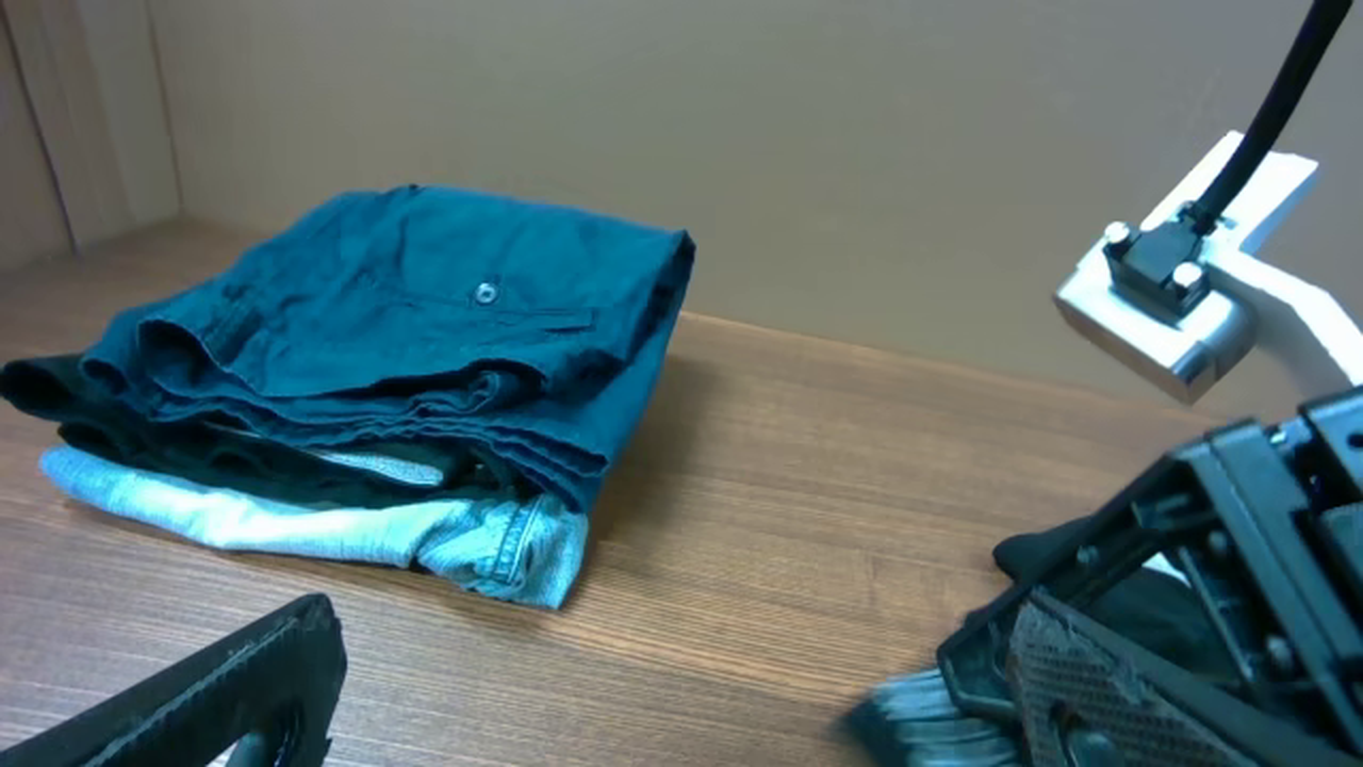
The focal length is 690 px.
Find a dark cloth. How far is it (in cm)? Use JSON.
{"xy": [448, 316], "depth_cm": 38.9}
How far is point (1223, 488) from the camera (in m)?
0.140
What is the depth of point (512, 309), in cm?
39.5
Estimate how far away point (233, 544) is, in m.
0.305
